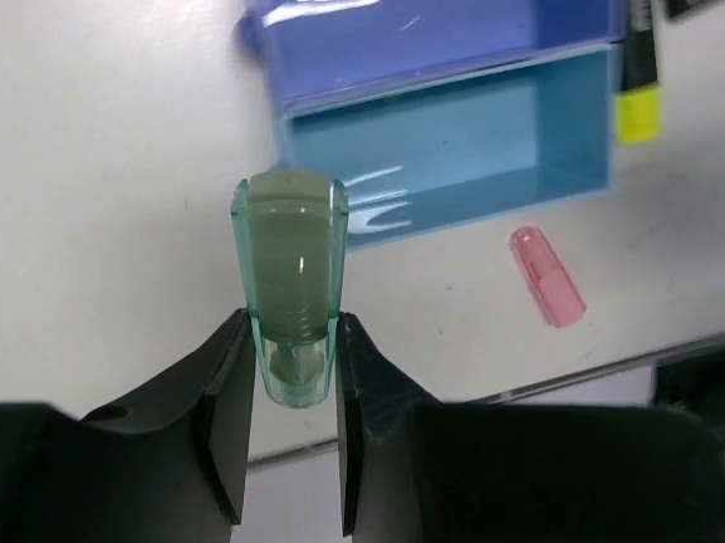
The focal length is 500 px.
Input: Determine whether the green-capped highlighter is narrower than 10 mm. True or false?
Output: false
Input: Tell me the distance from the viewpoint to the green-capped highlighter.
Output: About 111 mm.
